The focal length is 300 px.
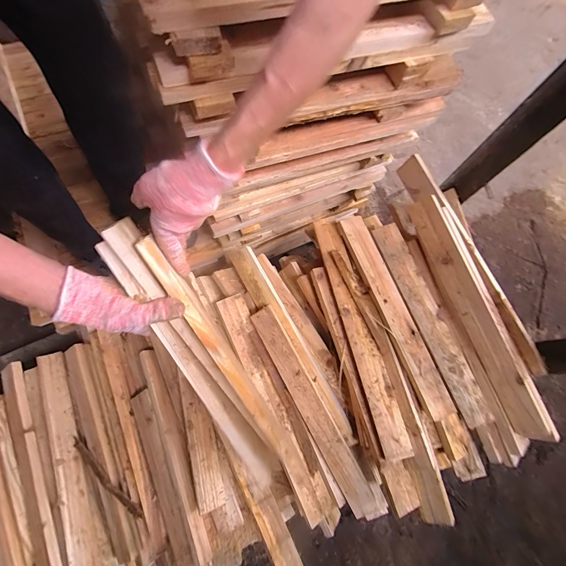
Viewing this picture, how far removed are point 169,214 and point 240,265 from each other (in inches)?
14.29

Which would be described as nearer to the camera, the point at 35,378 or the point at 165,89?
the point at 165,89

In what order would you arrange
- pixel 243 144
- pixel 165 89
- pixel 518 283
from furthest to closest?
1. pixel 518 283
2. pixel 165 89
3. pixel 243 144

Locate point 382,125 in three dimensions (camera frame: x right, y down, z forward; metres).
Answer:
(0.195, -0.307, 0.577)

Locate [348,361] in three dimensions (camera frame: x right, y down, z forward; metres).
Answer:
(0.133, 0.162, 0.606)

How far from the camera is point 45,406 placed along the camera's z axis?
2.318 feet

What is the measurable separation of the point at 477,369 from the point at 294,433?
15.63 inches

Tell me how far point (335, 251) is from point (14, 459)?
34.51 inches

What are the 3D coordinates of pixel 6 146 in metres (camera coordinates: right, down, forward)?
(-0.369, -0.182, 0.394)

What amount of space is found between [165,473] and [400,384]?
51.9 cm

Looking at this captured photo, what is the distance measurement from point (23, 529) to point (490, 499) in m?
1.391

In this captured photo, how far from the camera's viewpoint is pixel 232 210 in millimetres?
668

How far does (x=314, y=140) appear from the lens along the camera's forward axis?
0.548m

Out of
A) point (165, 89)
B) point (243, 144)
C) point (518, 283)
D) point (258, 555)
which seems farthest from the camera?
point (518, 283)

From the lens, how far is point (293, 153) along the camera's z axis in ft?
1.798

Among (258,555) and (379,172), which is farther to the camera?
(258,555)

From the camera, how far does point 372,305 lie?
625 mm

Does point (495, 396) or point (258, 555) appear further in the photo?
point (258, 555)

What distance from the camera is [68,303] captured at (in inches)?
13.28

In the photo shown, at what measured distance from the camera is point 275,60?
0.260 meters

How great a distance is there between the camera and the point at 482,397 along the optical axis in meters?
0.584

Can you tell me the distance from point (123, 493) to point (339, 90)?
0.894 m

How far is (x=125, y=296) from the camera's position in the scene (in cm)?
37.8
